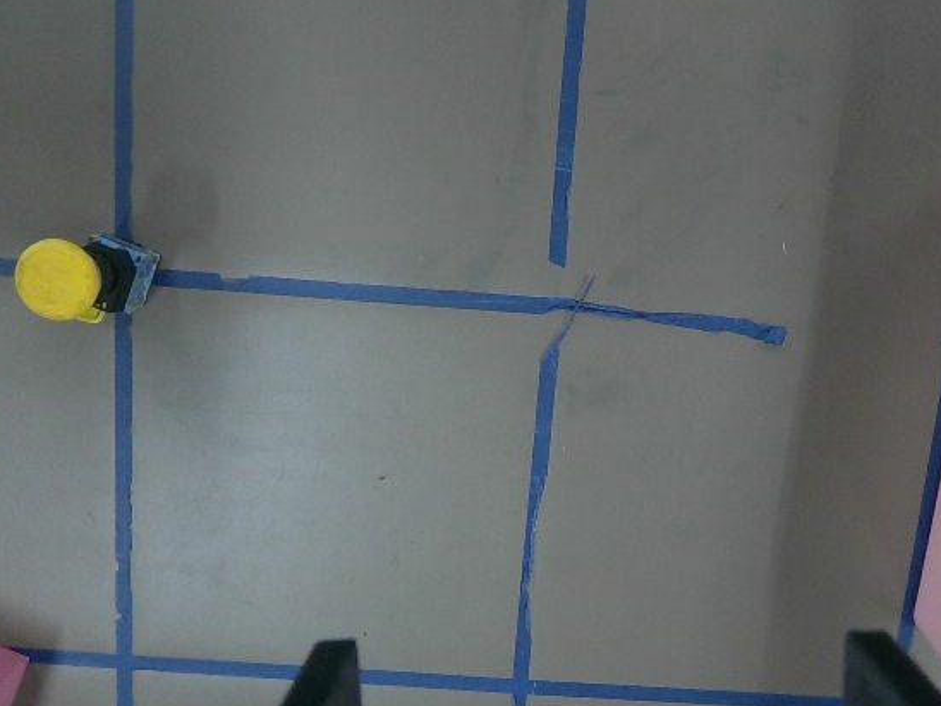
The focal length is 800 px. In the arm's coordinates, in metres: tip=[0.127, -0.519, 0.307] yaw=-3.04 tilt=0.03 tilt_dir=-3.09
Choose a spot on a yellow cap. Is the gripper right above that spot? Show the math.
Yellow cap: at (59, 282)
Going straight down, the gripper lands at: (547, 411)
Gap right in the picture ≈ -0.228 m
Gap up in the picture ≈ 0.081 m
Picture right, in the arm's axes = (cos(yaw), sin(yaw)) = (cos(-3.04), sin(-3.04)) = (-0.995, -0.101)
Picture up, in the arm's axes = (-sin(yaw), cos(yaw)) = (0.101, -0.995)
Move = gap right · picture right + gap up · picture up = -0.228 · (-0.995, -0.101) + 0.081 · (0.101, -0.995) = (0.235, -0.058) m
Target = tip + move = (0.127, -0.519) + (0.235, -0.058) = (0.362, -0.577) m
Distance to move = √(0.235² + (-0.058)²) = 0.242 m
Lined up (within 0.02 m)? 0.242 ≥ 0.02, so no
